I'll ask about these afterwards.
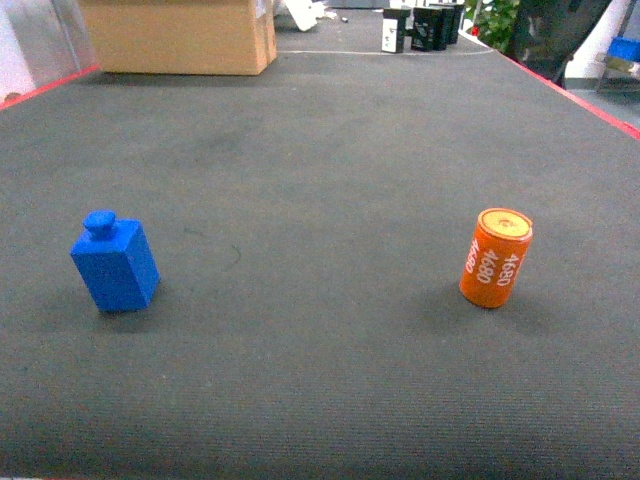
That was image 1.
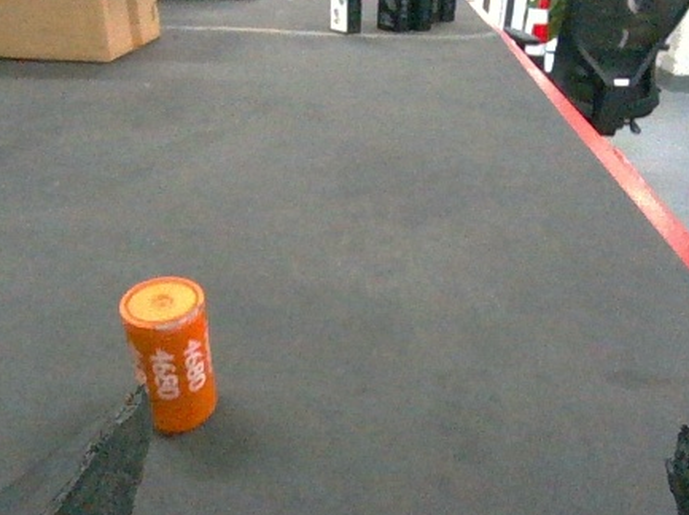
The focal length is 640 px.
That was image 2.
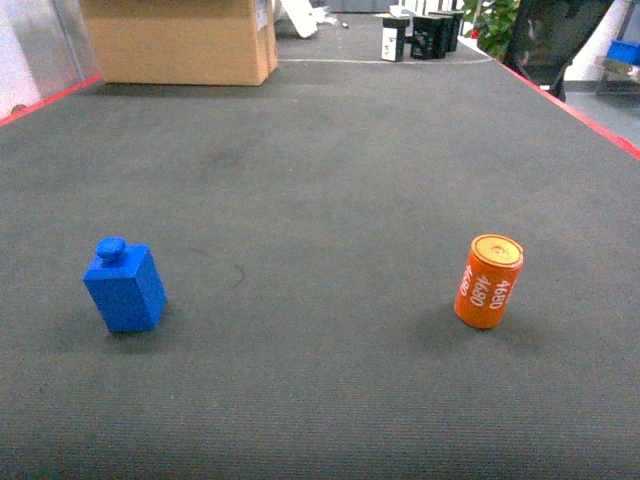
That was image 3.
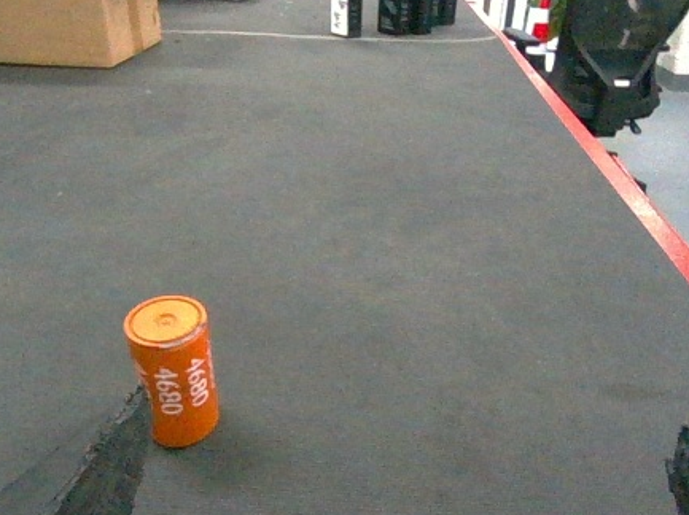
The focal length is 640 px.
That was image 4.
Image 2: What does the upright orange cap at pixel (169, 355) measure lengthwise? 9 centimeters.
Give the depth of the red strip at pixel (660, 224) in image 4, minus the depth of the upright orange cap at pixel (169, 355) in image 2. 31 centimeters.
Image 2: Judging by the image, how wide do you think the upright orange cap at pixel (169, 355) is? 4 centimeters.
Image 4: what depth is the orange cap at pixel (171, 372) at 35 centimeters.
